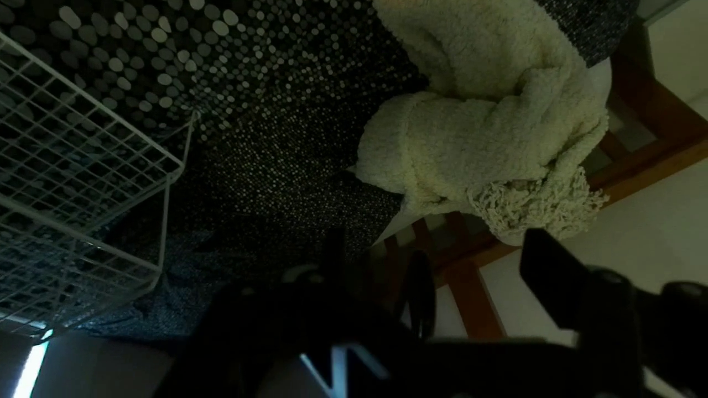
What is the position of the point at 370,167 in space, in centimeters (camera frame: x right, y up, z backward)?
(2.3, 5.7, -70.4)

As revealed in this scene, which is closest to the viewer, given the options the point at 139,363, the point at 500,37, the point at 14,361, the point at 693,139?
the point at 500,37

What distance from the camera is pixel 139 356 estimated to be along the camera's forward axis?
124.0 cm

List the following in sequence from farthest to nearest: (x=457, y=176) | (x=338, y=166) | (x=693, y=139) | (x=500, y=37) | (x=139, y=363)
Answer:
1. (x=139, y=363)
2. (x=693, y=139)
3. (x=338, y=166)
4. (x=457, y=176)
5. (x=500, y=37)

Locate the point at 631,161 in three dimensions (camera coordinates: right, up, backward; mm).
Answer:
(584, 84, -864)

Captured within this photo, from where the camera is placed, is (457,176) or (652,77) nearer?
(457,176)

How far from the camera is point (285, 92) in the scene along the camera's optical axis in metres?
0.700

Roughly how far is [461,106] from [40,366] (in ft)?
4.052

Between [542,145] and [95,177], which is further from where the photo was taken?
[95,177]

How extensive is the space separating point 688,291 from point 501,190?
640 mm

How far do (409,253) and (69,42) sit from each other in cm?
90.0

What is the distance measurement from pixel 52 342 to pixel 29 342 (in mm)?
52

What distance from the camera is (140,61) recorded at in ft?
2.045

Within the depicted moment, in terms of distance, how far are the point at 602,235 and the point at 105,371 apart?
135.7cm

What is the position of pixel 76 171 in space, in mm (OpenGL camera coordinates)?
(-521, 55, -753)

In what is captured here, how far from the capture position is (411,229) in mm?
1212

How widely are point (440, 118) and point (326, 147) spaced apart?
204mm

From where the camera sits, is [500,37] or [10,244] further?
[10,244]

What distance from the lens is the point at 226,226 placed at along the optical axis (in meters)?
0.729

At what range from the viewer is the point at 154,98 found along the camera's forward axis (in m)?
0.675

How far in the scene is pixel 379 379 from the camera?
0.270 ft

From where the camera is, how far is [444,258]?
1.031 m

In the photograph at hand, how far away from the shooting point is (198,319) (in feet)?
3.220
